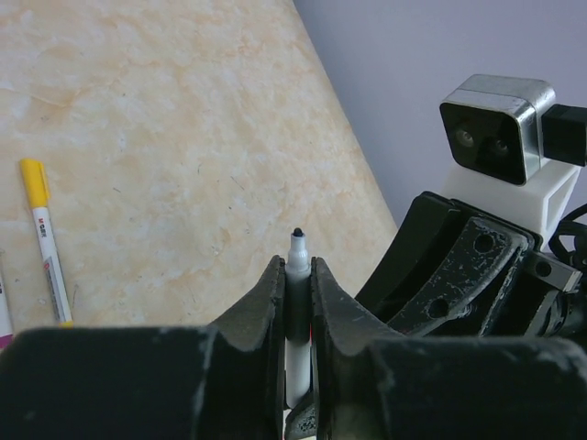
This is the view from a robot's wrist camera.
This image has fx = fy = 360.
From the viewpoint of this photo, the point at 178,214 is 14.9 inches away.
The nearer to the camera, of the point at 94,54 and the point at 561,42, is the point at 94,54.
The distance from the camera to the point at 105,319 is 11.7 inches.
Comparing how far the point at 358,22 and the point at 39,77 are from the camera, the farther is the point at 358,22.
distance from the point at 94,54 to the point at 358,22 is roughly 21.3 inches
